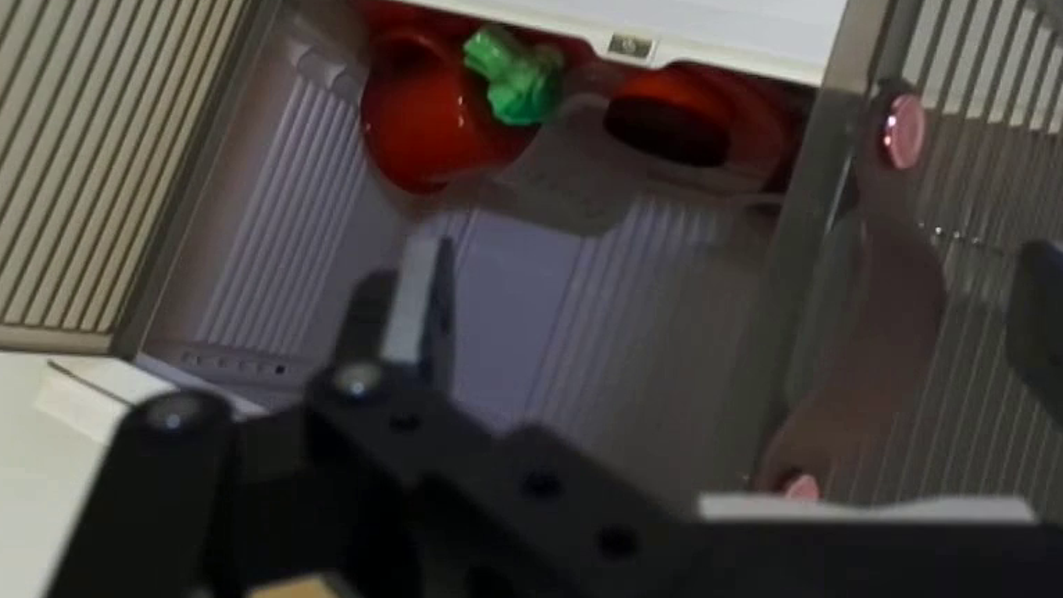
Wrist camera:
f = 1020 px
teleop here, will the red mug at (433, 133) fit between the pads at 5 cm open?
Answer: Nope.
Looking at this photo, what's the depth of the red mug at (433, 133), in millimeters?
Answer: 623 mm.
